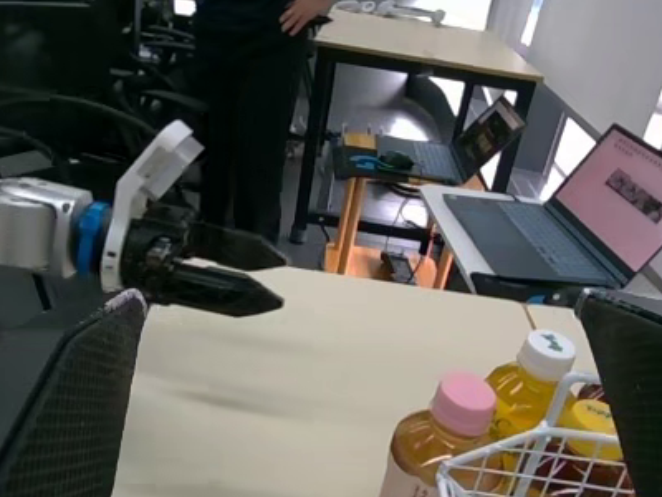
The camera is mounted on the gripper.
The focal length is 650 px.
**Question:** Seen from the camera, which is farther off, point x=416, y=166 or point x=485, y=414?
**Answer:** That's point x=416, y=166.

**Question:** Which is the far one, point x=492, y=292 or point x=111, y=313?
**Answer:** My answer is point x=492, y=292.

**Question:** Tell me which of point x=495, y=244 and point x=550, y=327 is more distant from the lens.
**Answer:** Point x=495, y=244 is the more distant one.

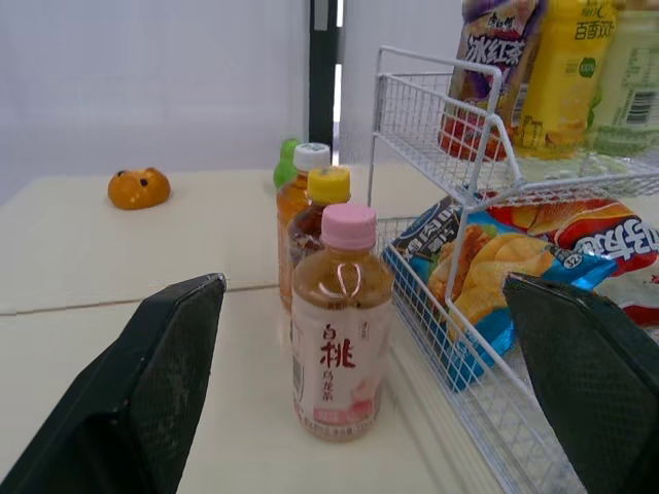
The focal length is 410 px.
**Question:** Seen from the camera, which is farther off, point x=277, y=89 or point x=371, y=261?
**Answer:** That's point x=277, y=89.

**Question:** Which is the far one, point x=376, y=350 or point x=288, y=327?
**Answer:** My answer is point x=288, y=327.

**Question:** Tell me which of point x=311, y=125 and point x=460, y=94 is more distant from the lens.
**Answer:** Point x=311, y=125 is the more distant one.

